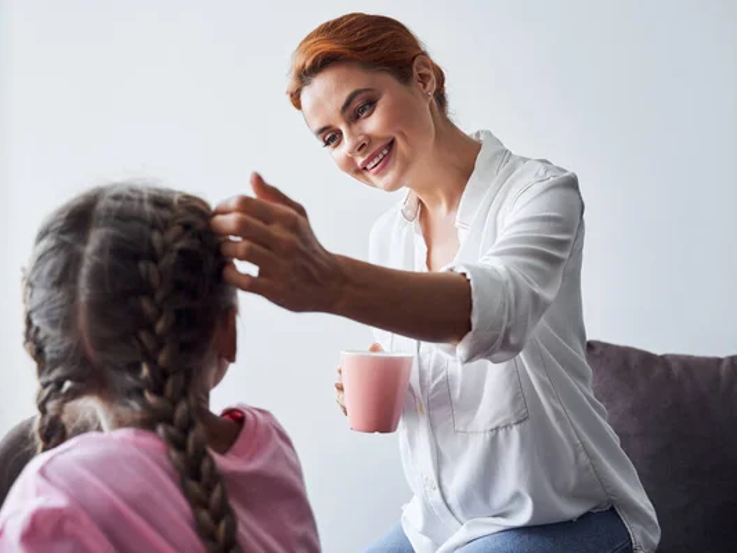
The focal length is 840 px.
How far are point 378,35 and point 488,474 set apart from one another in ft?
2.28

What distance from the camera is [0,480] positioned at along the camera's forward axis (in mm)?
1588

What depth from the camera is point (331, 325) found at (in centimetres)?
221

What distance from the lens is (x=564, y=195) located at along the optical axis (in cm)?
112

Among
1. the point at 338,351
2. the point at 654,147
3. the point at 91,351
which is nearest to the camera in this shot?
the point at 91,351

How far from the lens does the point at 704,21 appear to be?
1830 millimetres

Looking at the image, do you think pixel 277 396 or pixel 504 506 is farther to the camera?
pixel 277 396

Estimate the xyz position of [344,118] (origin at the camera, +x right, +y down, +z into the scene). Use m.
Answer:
(-0.04, -0.25, 1.33)

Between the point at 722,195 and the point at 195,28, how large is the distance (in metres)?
1.47

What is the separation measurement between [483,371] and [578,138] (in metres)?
0.90

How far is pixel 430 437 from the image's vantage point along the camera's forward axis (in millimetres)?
1266

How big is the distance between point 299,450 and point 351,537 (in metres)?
0.27

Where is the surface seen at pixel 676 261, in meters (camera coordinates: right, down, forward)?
(0.69, -0.03, 1.87)

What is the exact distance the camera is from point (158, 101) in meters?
2.42

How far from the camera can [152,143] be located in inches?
95.6

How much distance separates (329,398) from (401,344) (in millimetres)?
864

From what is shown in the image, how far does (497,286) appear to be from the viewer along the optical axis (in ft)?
2.96

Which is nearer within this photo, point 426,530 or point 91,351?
point 91,351

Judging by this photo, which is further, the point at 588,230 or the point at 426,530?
the point at 588,230

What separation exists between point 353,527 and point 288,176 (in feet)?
3.11

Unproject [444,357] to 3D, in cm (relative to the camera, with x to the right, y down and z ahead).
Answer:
(12, 12, 127)

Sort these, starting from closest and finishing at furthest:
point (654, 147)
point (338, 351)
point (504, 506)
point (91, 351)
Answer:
point (91, 351), point (504, 506), point (654, 147), point (338, 351)

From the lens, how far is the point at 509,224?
108 centimetres
